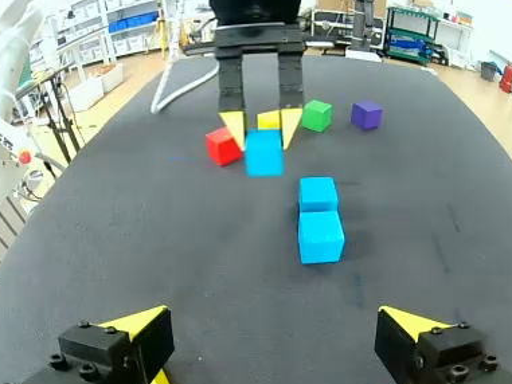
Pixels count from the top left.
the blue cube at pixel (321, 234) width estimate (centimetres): 3.3
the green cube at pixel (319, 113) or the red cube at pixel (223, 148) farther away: green cube
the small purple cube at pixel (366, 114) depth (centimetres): 35.6
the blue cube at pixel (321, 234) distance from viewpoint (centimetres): 20.8
